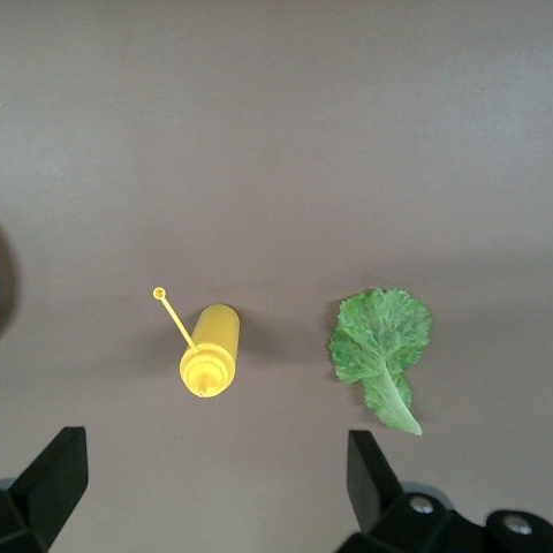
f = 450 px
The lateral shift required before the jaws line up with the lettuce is 15.9 centimetres right.
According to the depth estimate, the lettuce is 49.5 centimetres from the camera.
